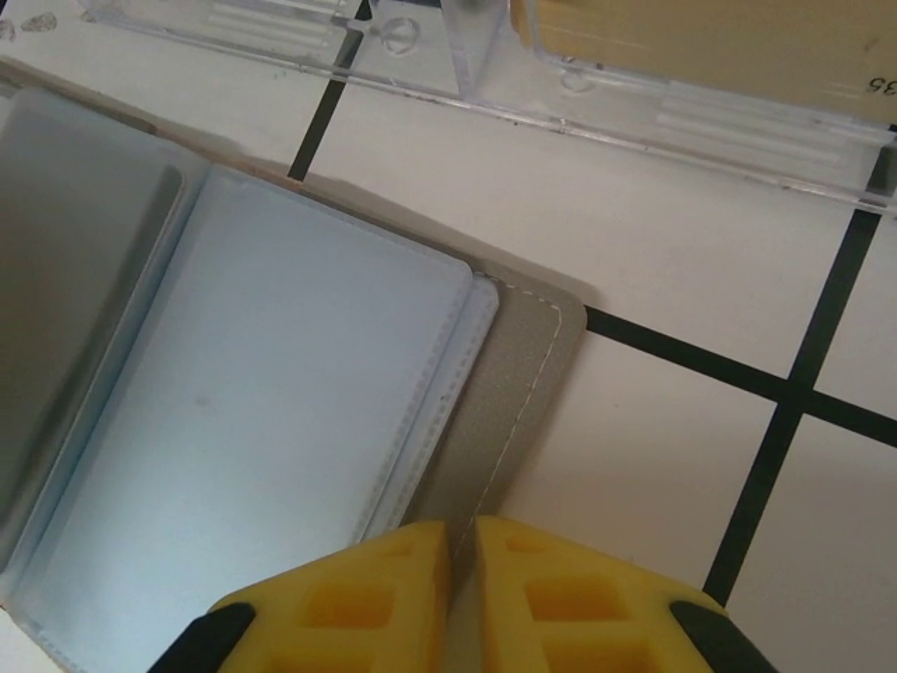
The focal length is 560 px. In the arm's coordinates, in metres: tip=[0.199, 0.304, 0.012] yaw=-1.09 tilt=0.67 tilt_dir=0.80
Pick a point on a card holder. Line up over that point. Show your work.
Card holder: pixel (505, 380)
Spot straight below the gripper: (460, 546)
Offset right in the image: about 0.009 m
Offset up in the image: about 0.027 m
Image right, in the arm's axes = (cos(yaw), sin(yaw)) = (cos(-1.09), sin(-1.09)) = (0.462, -0.887)
Image up, in the arm's axes = (-sin(yaw), cos(yaw)) = (0.887, 0.462)
Move = offset right * image right + offset up * image up = 0.009 * (0.462, -0.887) + 0.027 * (0.887, 0.462) = (0.028, 0.004) m
New position = tip + move = (0.199, 0.304) + (0.028, 0.004) = (0.227, 0.308) m
Distance to move = sqrt(0.028^2 + 0.004^2) = 0.028 m
Lined up to begin with (within 0.02 m)? 0.028 >= 0.02, so no
